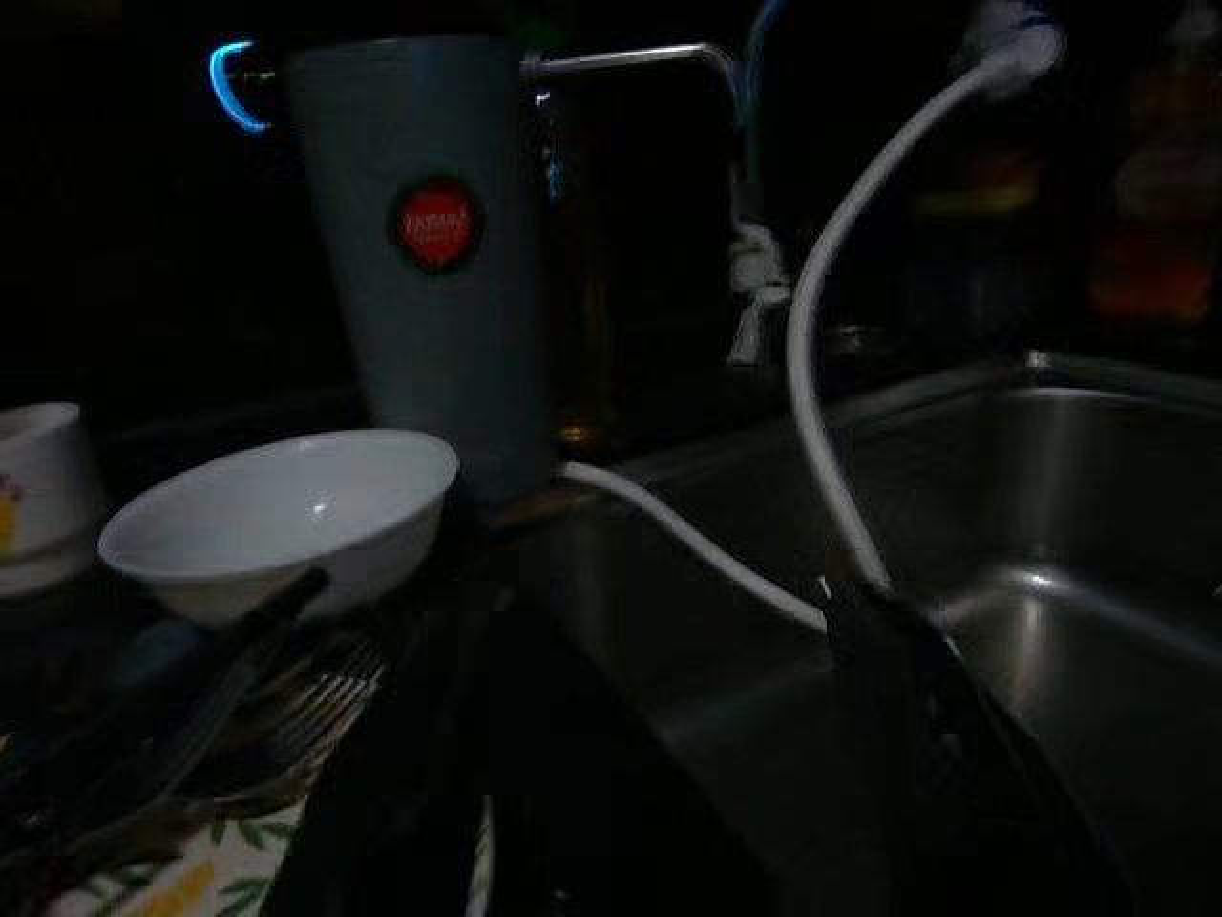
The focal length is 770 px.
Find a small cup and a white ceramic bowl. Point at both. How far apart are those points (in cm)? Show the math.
Small cup: pixel (52, 495), depth ≈ 37.5 cm
White ceramic bowl: pixel (346, 505), depth ≈ 38.8 cm
Gap in the image plane ≈ 14.2 cm
Depth gap = 38.8 - 37.5 = 1.3 cm
Distance = √(gap in the image plane² + depth gap²) = √(14.2² + 1.3²) = 14.3 cm
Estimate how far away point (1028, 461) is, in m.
0.586
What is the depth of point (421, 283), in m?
0.387
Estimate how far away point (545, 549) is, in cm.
46.1
